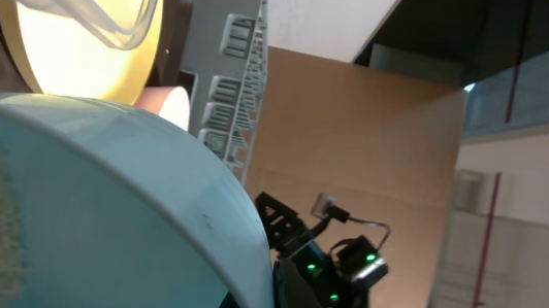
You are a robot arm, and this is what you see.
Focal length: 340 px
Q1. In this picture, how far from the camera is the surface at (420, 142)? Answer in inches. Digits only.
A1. 44.3

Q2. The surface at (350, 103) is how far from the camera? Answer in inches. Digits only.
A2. 44.1

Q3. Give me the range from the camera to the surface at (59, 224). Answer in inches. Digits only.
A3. 4.4

